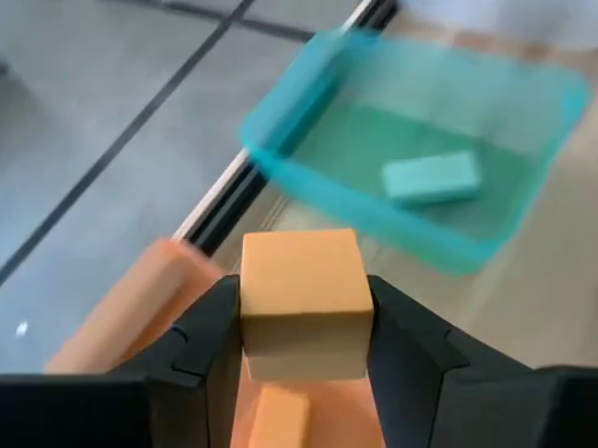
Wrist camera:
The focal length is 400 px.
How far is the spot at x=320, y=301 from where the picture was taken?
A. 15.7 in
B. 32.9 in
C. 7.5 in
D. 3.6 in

D.

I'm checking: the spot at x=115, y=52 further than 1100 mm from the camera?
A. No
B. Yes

B.

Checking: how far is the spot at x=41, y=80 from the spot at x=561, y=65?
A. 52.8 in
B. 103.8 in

B.

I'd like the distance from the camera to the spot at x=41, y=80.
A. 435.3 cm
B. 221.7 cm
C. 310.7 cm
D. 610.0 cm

B.

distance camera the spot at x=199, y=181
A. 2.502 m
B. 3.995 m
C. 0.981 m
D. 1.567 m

D.

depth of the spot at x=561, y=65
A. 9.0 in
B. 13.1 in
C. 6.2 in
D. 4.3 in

B.

